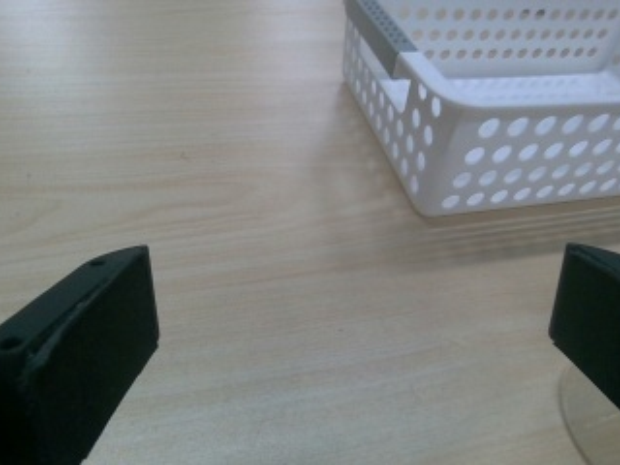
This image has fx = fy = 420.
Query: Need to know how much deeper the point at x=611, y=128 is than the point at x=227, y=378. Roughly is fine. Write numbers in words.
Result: Three centimetres.
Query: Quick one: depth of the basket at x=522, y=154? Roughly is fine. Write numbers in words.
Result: Nineteen centimetres.
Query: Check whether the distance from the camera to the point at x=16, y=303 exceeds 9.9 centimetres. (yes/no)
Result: Yes.
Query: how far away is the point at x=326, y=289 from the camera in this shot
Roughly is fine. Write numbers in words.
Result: Nineteen centimetres.
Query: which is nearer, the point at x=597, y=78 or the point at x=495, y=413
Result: The point at x=495, y=413.
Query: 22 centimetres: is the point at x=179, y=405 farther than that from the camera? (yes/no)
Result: No.
